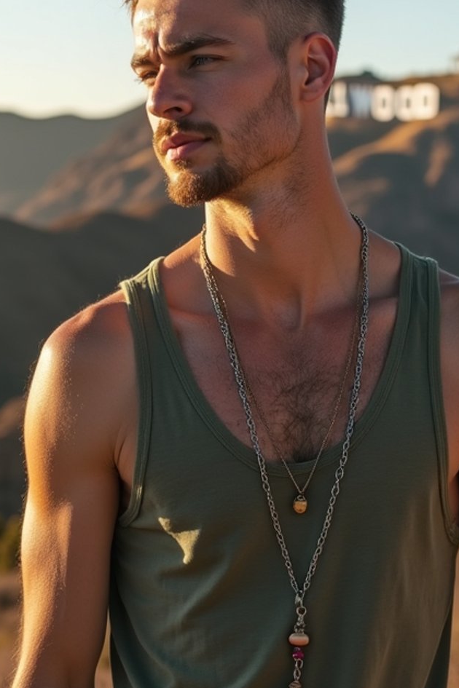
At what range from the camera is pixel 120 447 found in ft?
7.77

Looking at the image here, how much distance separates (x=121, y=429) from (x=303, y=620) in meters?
0.49

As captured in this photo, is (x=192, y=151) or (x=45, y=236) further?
(x=45, y=236)

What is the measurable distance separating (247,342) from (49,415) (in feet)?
1.45

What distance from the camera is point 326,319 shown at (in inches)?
102

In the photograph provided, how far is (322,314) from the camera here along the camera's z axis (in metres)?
2.61

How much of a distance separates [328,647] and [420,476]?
0.36m

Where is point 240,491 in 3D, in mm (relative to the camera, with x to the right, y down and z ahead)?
(20, 276, 2327)

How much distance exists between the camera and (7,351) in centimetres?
6388

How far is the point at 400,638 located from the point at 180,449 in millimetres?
560

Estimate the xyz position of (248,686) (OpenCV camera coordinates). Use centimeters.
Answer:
(3, 63, 229)

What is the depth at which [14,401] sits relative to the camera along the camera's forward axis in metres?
55.1

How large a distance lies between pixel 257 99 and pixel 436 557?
986 mm

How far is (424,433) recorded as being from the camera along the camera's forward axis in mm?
2361

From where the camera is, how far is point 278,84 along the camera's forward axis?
101 inches

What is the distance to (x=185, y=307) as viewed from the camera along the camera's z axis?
102 inches

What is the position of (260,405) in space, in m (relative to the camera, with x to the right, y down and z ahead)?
(0.06, 0.12, 2.44)

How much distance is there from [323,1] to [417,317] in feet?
2.45

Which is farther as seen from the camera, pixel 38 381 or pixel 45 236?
pixel 45 236

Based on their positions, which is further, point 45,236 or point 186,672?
point 45,236

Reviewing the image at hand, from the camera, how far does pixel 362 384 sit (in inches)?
96.6
